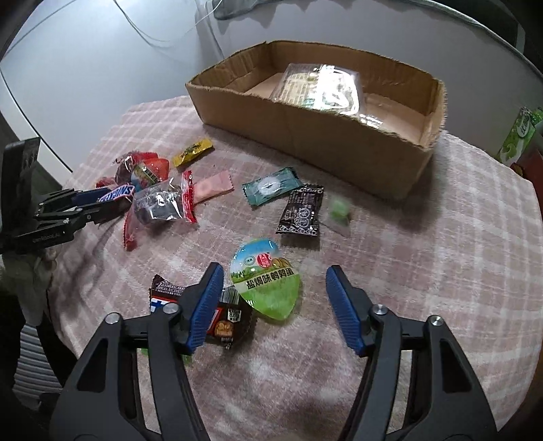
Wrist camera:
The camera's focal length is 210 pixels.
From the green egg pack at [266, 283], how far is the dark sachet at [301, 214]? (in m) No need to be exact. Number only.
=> 0.05
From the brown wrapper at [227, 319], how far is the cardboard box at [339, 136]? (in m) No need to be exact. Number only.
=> 0.13
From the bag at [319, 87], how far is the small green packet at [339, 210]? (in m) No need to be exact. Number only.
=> 0.13
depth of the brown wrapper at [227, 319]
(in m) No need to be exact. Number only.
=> 0.11
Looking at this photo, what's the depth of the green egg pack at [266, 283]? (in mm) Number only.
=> 118
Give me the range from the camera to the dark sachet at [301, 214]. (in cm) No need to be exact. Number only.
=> 15
